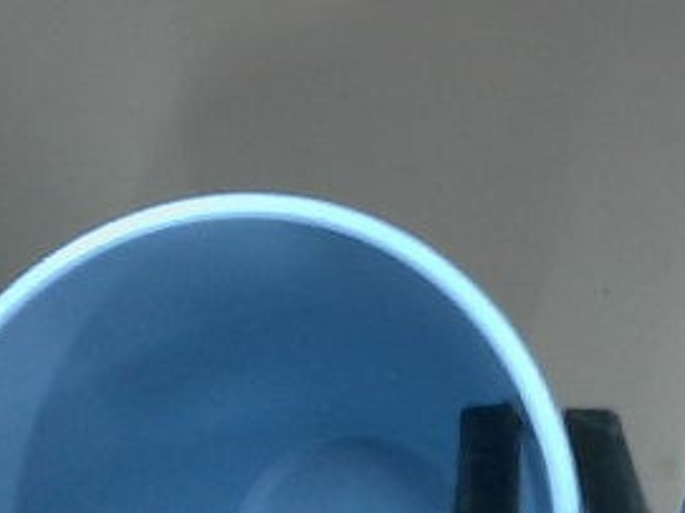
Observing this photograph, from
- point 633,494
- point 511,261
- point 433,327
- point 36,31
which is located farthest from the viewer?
point 511,261

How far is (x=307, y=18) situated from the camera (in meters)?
0.235

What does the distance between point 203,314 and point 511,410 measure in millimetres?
67

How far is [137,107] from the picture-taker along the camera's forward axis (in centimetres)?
23.2

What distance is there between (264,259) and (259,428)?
2.12 inches

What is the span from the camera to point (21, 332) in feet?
0.596

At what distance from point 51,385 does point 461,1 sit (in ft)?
0.368

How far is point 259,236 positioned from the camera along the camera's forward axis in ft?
0.604

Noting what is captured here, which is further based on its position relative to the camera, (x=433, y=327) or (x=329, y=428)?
(x=329, y=428)

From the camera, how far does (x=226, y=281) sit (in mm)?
196

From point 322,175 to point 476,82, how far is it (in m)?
0.038

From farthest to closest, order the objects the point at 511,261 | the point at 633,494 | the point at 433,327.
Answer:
1. the point at 511,261
2. the point at 433,327
3. the point at 633,494

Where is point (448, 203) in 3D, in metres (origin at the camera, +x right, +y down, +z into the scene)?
(0.023, -0.011, 0.252)

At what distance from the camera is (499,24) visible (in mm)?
244

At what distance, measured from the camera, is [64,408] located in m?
0.196

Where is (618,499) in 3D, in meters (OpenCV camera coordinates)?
(0.031, 0.027, 0.133)

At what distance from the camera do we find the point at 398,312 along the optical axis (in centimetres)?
19.2

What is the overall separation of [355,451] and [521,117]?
7.9 cm

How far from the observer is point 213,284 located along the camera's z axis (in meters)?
0.196

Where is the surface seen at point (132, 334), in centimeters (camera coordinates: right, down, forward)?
(-3.4, 1.3, 19.7)

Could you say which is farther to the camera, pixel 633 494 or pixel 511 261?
pixel 511 261
